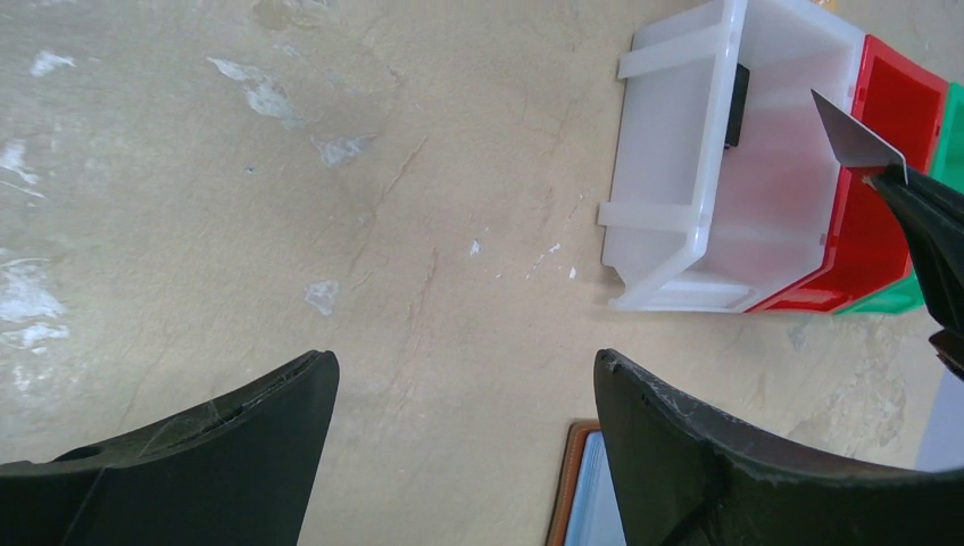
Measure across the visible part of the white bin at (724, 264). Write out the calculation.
Actual span ≈ 13.1 cm
Edge pixels: (619, 141), (838, 172)
Apparent span = √((838 - 619)² + (172 - 141)²) = 221 px
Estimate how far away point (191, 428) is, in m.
0.08
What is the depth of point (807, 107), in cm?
30.3
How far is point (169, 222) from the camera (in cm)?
20.3
